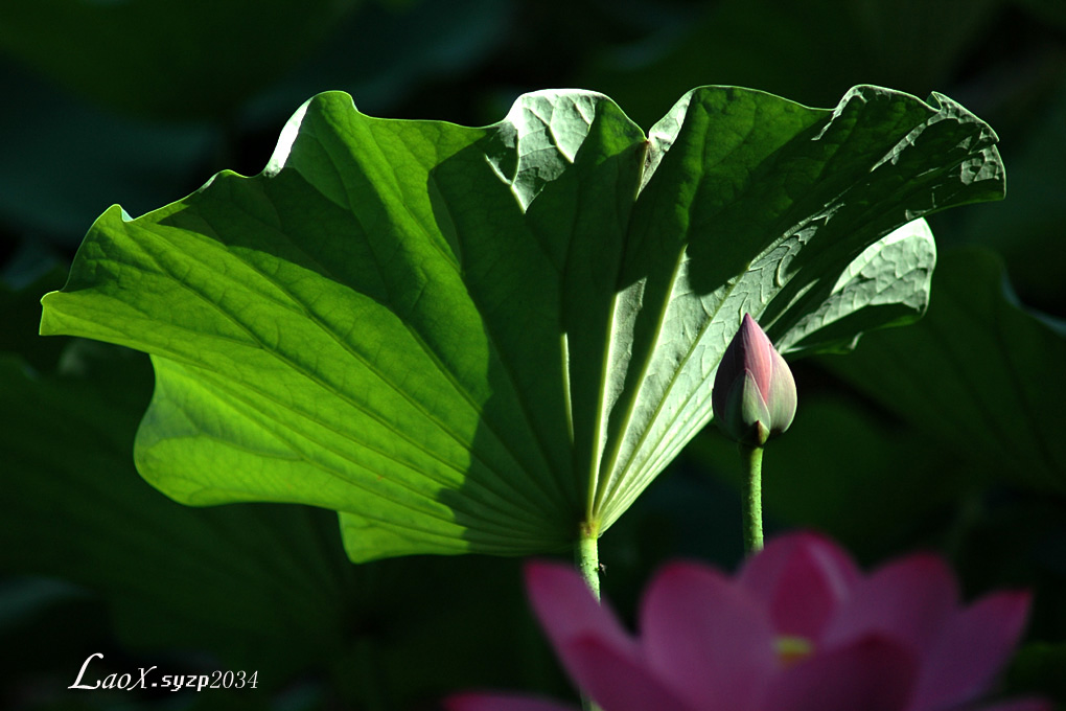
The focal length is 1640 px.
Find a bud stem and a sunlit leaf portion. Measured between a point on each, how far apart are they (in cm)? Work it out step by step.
Bud stem: at (751, 498), depth ≈ 81.8 cm
Sunlit leaf portion: at (504, 295), depth ≈ 88.3 cm
Difference in the image plane ≈ 16.2 cm
Depth difference = 88.3 - 81.8 = 6.5 cm
Straight-line distance = √(difference in the image plane² + depth difference²) = √(16.2² + 6.5²) = 17.5 cm
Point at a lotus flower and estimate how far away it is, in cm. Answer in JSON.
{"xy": [752, 388], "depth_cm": 80.1}
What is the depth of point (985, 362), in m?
1.147
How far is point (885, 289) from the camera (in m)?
0.981
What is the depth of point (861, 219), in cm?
89.6
